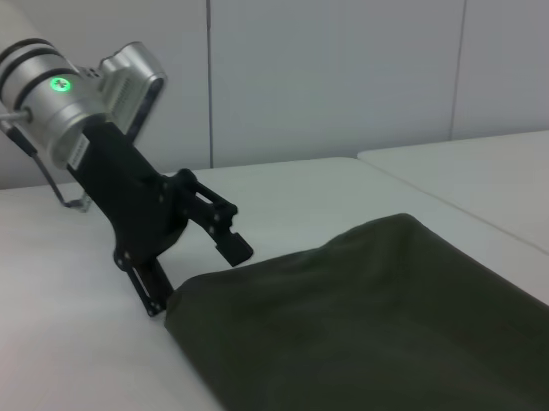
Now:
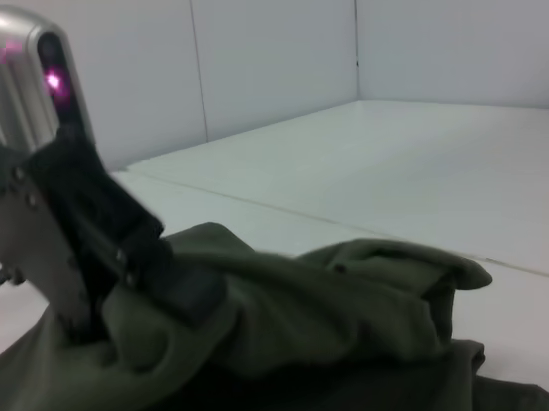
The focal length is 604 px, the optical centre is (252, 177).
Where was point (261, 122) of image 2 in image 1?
[517, 127]
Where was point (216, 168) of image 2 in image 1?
[459, 176]
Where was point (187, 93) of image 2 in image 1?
[439, 83]
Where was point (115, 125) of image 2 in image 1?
[354, 107]
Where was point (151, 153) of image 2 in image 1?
[385, 142]
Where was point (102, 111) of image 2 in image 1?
[344, 90]
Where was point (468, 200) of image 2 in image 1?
out of view
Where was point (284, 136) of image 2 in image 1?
[546, 150]
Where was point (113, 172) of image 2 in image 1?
[342, 156]
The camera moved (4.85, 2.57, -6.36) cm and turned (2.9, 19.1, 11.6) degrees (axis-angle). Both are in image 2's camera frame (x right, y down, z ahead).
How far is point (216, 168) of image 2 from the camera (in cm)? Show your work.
Same point in image 1: (459, 176)
Lens distortion: small
With the camera's turn undone = (459, 176) rotated by (-2.9, -19.1, -11.6) degrees = (250, 186)
Parallax in x = 250 − 216 = 34 px
Pixels from centre = 250 − 252 = -2 px
Depth = (focal length × move right − pixels from centre × move ahead) / parallax = (604 × 4.85 − (-2) × (-6.36)) / 34 = (2929.4 − 12.72) / 34 = 2916.68 / 34 = 85.8 cm
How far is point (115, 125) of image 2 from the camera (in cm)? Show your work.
Same point in image 1: (354, 107)
Lens distortion: small
With the camera's turn undone = (354, 107) rotated by (-2.9, -19.1, -11.6) degrees = (139, 139)
Parallax in x = 139 − 115 = 24 px
Pixels from centre = 139 − 252 = -113 px
Depth = (focal length × move right − pixels from centre × move ahead) / parallax = (604 × 4.85 − (-113) × (-6.36)) / 24 = (2929.4 − 718.68) / 24 = 2210.72 / 24 = 92.1 cm
